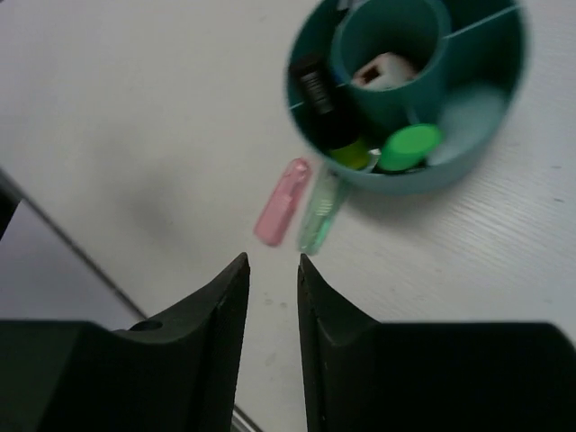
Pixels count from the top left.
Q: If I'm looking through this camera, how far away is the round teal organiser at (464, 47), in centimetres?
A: It's 22.5cm away.
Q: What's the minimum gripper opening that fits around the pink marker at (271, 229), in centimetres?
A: roughly 2.6cm
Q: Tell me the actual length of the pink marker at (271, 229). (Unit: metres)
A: Best guess, 0.087m.
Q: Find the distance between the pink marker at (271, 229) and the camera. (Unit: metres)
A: Roughly 0.332m from the viewpoint.
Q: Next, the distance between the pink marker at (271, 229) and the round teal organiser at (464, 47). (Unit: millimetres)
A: About 206mm.
